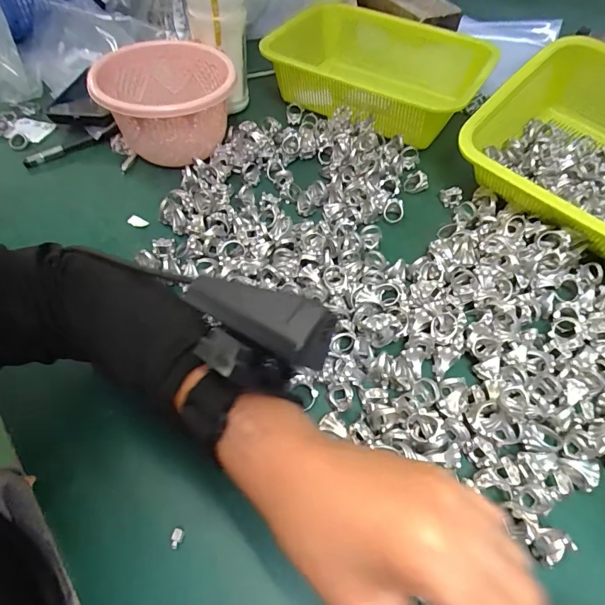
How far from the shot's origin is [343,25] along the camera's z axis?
58.2cm

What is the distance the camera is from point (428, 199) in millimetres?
466

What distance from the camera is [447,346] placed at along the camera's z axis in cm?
33.0

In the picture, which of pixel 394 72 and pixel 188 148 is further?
pixel 394 72

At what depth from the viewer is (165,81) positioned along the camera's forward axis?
1.574 feet

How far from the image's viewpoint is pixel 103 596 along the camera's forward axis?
24.2 centimetres

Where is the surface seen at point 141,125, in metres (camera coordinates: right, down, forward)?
(-0.160, -0.176, 0.409)

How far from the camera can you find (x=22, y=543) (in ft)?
1.136

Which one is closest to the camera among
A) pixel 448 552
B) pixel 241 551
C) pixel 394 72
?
pixel 448 552

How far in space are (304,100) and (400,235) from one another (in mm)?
283

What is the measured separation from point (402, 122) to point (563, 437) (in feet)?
1.227

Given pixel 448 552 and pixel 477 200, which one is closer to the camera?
pixel 448 552

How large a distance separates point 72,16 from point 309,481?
70.5cm

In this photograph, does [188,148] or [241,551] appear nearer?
[241,551]

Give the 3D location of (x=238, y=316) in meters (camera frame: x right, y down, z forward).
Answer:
(-0.029, 0.006, 0.185)

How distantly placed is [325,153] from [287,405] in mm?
377

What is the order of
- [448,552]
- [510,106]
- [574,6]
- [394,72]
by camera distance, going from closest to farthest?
[448,552] → [510,106] → [394,72] → [574,6]

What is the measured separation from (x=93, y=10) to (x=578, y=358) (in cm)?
72.6

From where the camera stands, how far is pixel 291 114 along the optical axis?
1.749 ft

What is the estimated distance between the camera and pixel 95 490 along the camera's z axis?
28.0cm

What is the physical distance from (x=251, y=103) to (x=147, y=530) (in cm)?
49.9

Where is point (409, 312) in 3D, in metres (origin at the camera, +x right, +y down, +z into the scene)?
(0.091, 0.008, 0.349)

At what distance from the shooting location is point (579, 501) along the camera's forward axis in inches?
11.06
